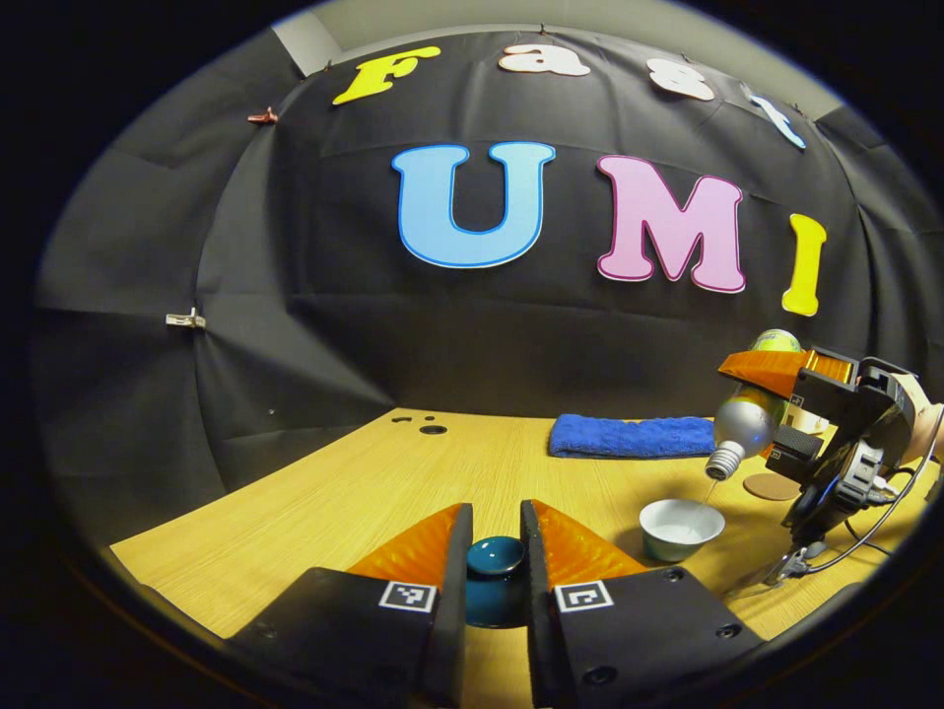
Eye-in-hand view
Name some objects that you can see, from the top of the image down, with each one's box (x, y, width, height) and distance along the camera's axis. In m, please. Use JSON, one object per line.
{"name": "blue letter U", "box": [391, 142, 164, 126], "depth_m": 0.573}
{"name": "pink letter M", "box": [597, 155, 149, 138], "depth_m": 0.524}
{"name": "blue towel", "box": [550, 414, 165, 46], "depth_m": 0.533}
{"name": "teal cup", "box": [640, 499, 85, 63], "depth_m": 0.227}
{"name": "teal cup", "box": [466, 536, 59, 41], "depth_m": 0.099}

